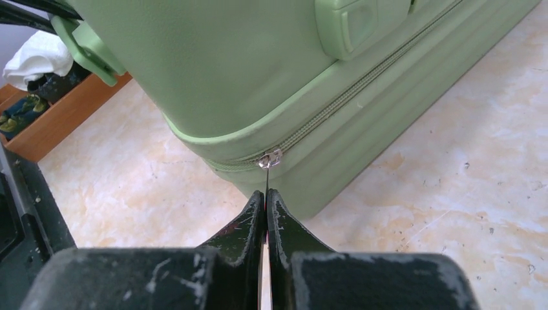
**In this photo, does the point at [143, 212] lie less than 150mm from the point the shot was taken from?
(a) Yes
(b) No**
b

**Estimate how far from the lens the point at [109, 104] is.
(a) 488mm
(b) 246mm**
a

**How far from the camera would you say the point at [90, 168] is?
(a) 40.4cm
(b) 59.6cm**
a

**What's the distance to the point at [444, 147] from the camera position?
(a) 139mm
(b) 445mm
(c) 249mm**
c

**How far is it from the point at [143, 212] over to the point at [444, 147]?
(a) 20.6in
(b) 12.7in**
b

